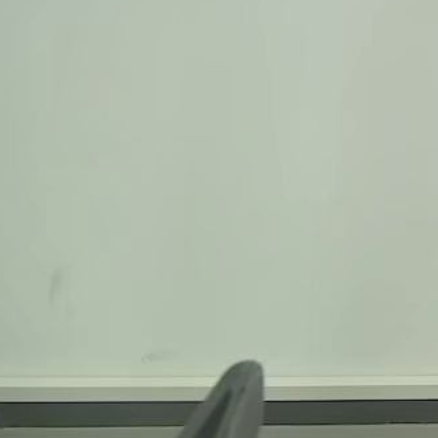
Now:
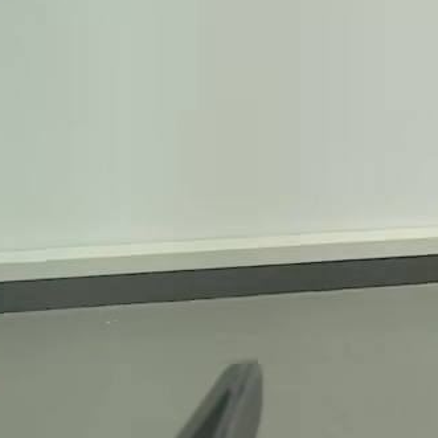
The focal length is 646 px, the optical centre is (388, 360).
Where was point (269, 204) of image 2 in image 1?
[389, 353]
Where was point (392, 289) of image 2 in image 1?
out of view
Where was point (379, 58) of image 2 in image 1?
out of view
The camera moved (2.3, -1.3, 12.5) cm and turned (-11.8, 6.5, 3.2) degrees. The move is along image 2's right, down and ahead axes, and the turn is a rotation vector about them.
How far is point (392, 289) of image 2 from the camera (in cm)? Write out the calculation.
In image 1: out of view, so can't triangulate
Depth ≈ 66.5 cm
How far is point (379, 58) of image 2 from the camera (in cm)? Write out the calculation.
In image 1: out of view, so can't triangulate
Depth ≈ 49.1 cm
